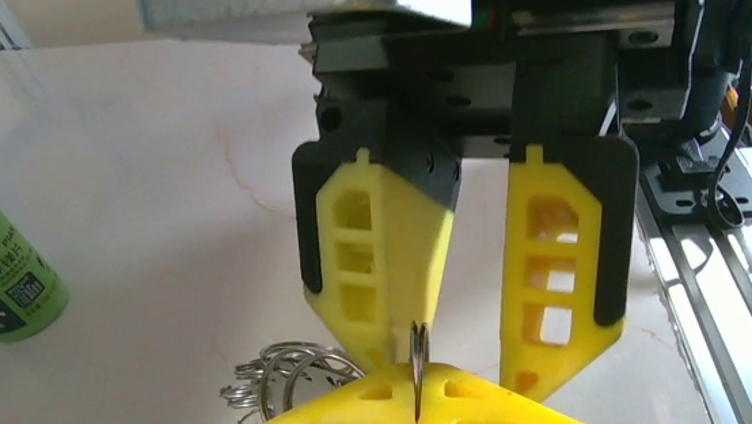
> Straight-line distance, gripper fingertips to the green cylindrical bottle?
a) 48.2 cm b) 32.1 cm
b
